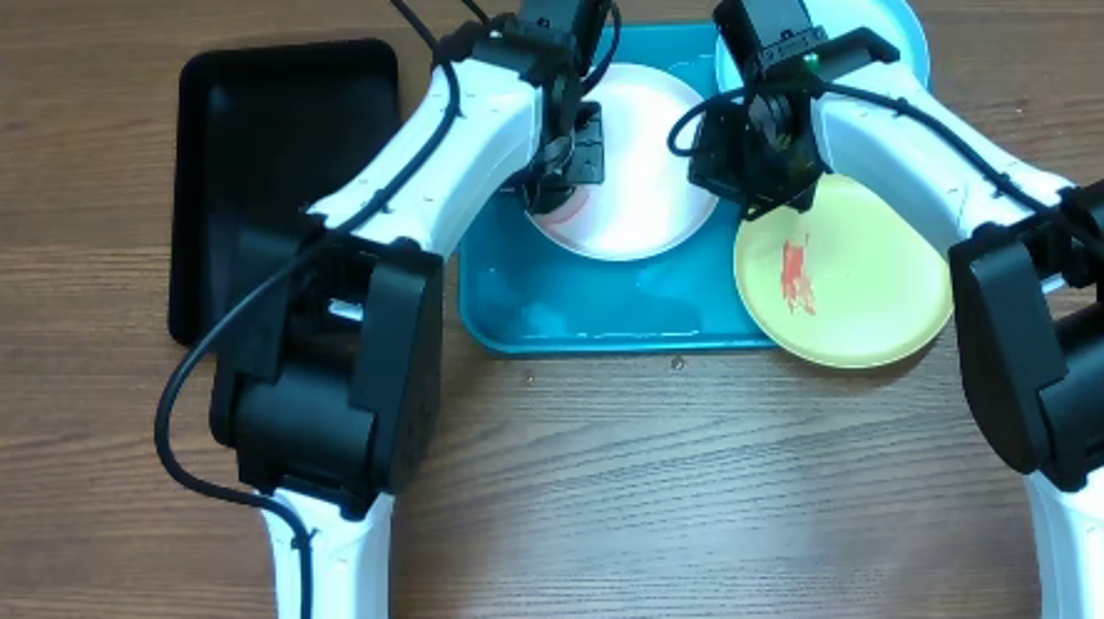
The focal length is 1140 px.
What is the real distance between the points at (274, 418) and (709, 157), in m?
0.43
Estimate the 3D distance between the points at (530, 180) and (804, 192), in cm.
21.2
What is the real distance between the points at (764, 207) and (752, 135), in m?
0.08
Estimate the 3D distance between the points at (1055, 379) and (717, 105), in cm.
40.9
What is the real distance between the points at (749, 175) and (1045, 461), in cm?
36.8
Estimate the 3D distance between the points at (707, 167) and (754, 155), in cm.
4.7
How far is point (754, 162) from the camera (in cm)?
83.6
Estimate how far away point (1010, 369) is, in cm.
52.9
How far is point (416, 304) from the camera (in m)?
0.50
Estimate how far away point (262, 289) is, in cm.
51.2
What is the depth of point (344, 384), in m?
0.53
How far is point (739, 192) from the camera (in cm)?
87.3
